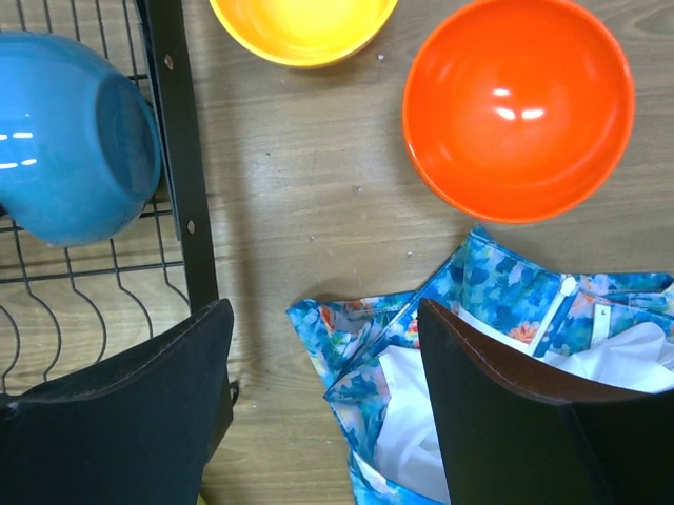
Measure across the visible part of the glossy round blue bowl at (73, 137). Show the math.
Actual size ≈ 10.6 cm
Edge pixels: (81, 43), (81, 245)
Apparent size = 245 - 43 = 202 px
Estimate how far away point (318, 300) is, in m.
0.307
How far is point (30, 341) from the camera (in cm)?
32.8
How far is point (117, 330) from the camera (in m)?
0.321
